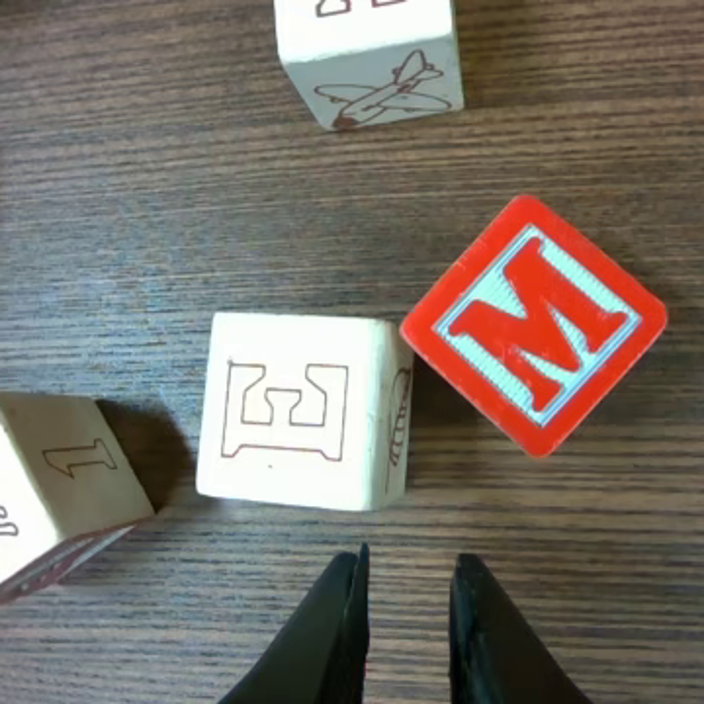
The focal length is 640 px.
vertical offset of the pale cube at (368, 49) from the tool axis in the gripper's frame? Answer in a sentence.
It's 73 mm up.
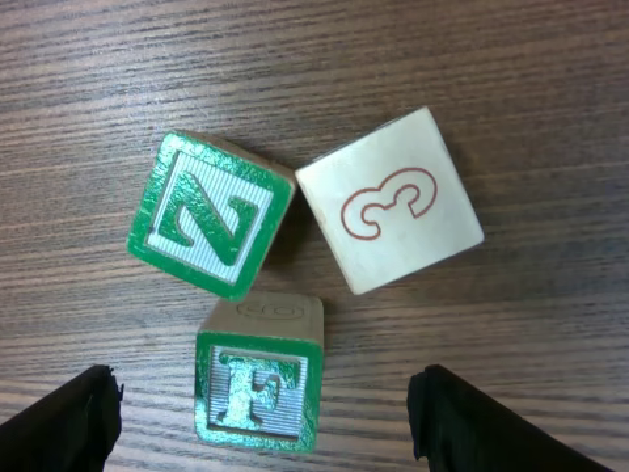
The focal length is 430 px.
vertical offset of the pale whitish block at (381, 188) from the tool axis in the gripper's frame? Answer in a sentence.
It's 43 mm up.
